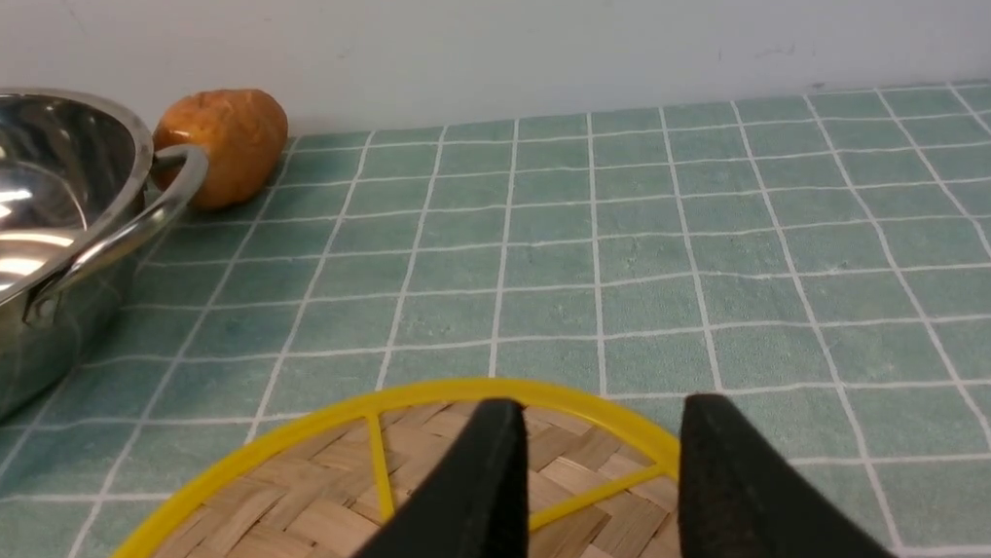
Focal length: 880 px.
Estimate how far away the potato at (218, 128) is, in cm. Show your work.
Actual size ≈ 5.8 cm
Edges: (196, 93), (258, 192)
Apparent size = √((258 − 196)² + (192 − 93)²) = 117 px
Depth = focal length × actual size ÷ apparent size = 880 × 5.8 ÷ 117 = 43.6 cm
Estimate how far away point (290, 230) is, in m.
0.446
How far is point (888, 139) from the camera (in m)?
0.469
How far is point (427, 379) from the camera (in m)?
0.344
